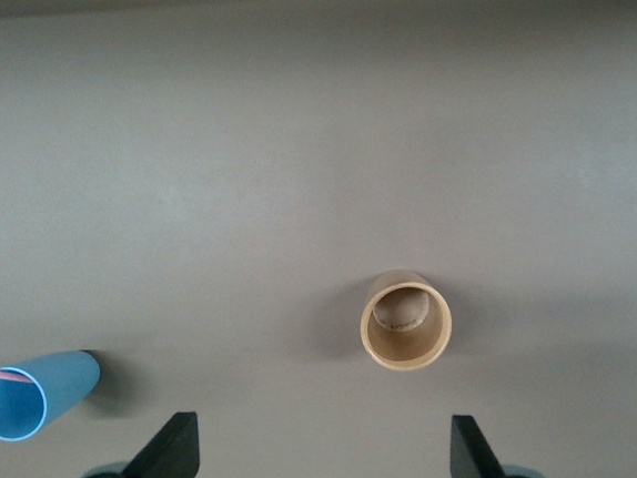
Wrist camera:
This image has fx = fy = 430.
Sideways distance, fingertips to the blue cup (cm)? Answer in JSON. Use signs: + is right.
Answer:
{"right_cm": -30.6}
The blue cup — how far ahead of the fingertips along the approach axis (cm)? Answer in JSON.
Answer:
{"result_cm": 26.4}
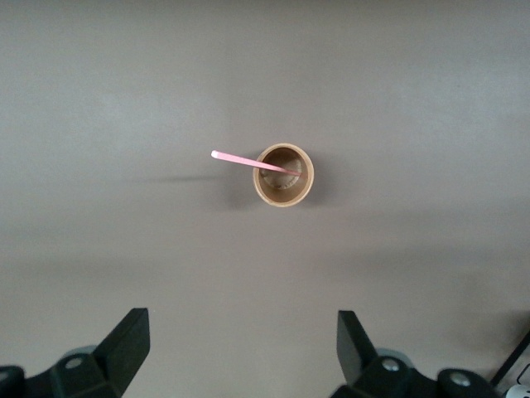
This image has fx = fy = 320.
Sideways distance, fingertips to the tan wooden cup at (284,176) (cm)? Answer in JSON. Positive means right.
Answer:
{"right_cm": 4.3}
The tan wooden cup at (284,176) — how far ahead of the fingertips along the approach axis (cm)? Answer in JSON.
Answer:
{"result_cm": 37.4}
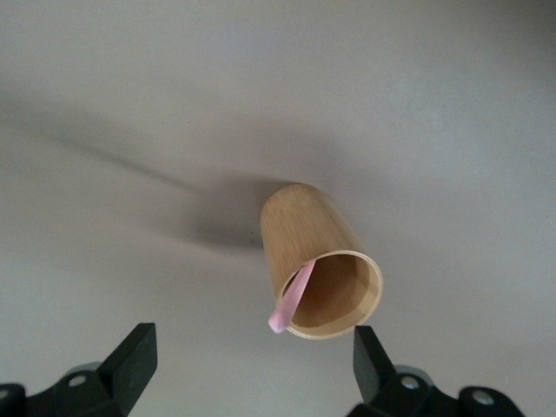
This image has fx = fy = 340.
Sideways distance, fingertips to the pink chopstick (cm)? Answer in JSON. Use signs: + is right.
Answer:
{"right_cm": 2.2}
The pink chopstick — how far ahead of the fingertips along the approach axis (cm)? Answer in JSON.
Answer:
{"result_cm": 6.6}
